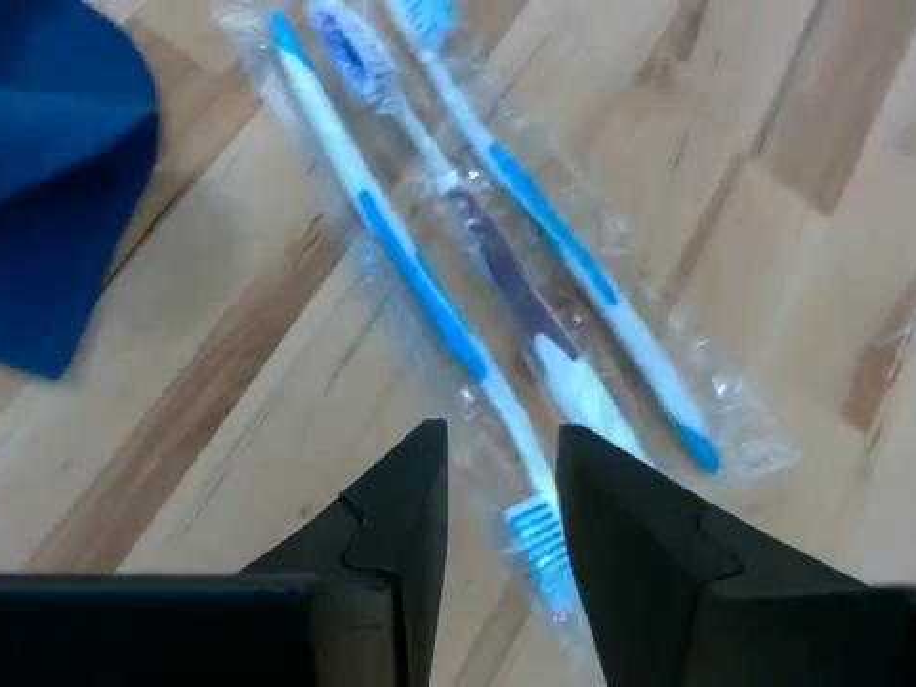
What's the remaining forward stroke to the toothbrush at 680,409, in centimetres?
approx. 7.2 centimetres
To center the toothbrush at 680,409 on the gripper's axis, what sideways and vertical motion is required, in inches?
2.4 inches to the right / 1.0 inches down
